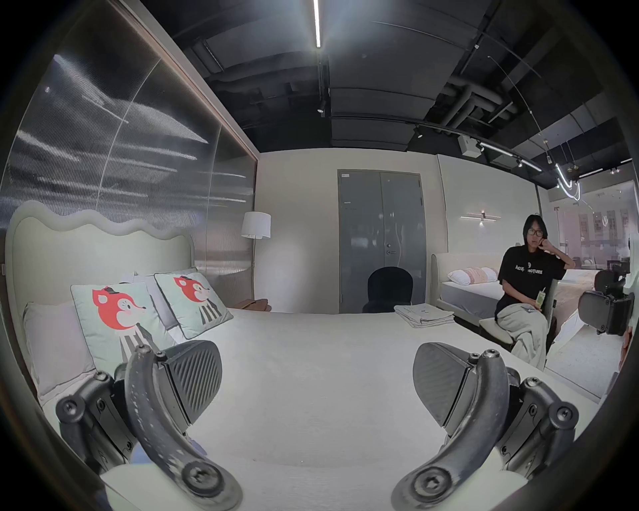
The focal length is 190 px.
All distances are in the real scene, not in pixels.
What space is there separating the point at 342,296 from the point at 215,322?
7.238 ft

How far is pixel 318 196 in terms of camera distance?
2.944 m

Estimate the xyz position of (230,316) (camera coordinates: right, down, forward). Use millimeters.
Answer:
(-594, 405, 1119)

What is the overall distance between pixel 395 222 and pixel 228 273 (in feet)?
8.452

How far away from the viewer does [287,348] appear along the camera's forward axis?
781mm

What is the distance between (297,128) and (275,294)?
3.011 metres

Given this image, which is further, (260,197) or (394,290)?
(260,197)

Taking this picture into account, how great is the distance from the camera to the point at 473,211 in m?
2.724

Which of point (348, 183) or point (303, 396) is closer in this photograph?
point (303, 396)

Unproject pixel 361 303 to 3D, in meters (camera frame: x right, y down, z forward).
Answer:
(0.662, 0.766, 2.908)

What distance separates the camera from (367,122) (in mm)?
2236

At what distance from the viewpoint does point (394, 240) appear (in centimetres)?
287.7

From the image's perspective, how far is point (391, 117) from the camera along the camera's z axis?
6.656ft

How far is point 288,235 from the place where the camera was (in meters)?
2.954

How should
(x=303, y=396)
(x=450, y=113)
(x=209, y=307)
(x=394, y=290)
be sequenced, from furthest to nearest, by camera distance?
(x=450, y=113) → (x=394, y=290) → (x=209, y=307) → (x=303, y=396)

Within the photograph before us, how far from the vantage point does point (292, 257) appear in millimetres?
2941

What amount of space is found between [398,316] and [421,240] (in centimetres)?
212.6

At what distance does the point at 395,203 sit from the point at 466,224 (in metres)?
1.463

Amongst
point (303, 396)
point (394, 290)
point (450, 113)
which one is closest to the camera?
point (303, 396)

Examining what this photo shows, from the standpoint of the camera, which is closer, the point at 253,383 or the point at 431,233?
the point at 253,383

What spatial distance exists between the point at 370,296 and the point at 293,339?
1.271 m

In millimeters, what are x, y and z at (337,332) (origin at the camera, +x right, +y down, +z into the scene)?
(93, 418, 961)

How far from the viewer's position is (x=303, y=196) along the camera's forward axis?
9.710 feet
